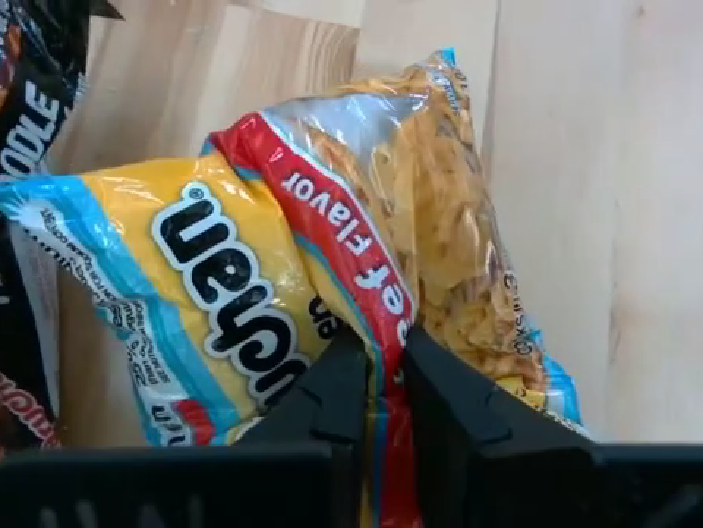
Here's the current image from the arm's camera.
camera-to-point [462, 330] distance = 0.105 metres
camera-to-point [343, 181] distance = 0.097 metres
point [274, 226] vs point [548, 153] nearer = point [274, 226]
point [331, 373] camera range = 0.080 metres
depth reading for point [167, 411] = 0.095 metres
